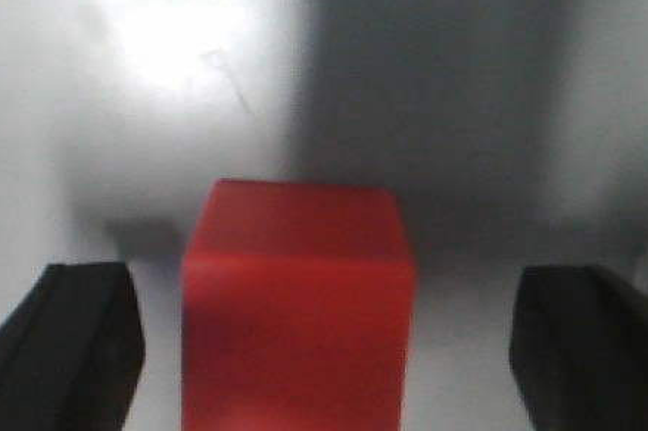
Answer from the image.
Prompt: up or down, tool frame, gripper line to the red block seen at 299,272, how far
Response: 14 millimeters up.

